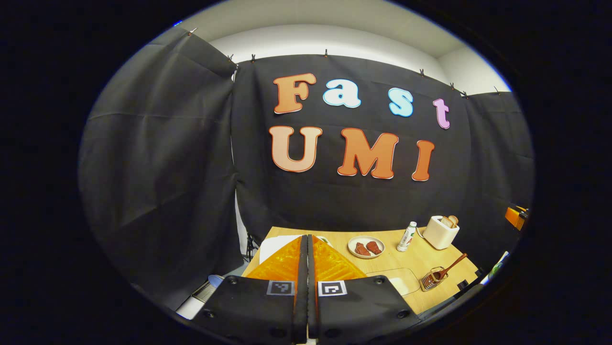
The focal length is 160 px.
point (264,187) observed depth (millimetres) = 1082
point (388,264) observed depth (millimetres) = 517
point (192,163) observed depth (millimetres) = 610
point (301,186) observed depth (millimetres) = 970
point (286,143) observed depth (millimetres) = 935
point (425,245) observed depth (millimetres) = 589
